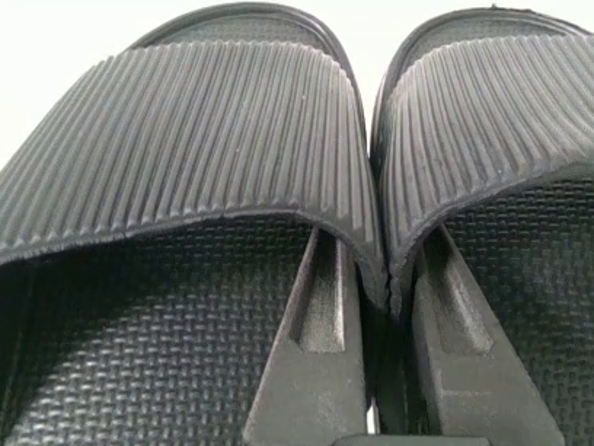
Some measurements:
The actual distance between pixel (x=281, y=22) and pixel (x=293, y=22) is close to 0.4 centimeters.
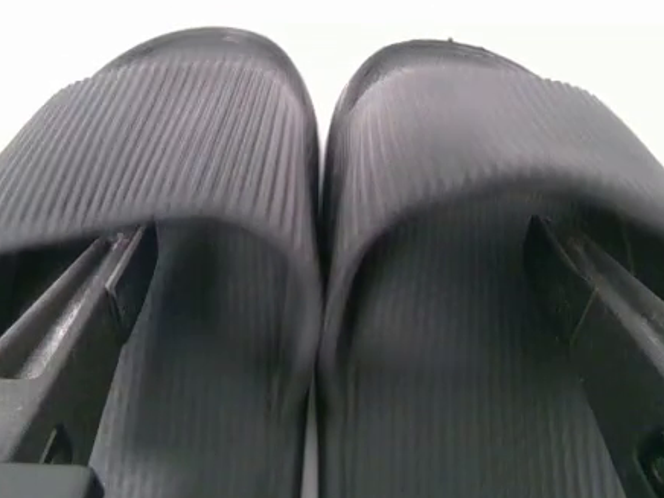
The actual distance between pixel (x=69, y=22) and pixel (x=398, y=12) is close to 14.4 centimeters.
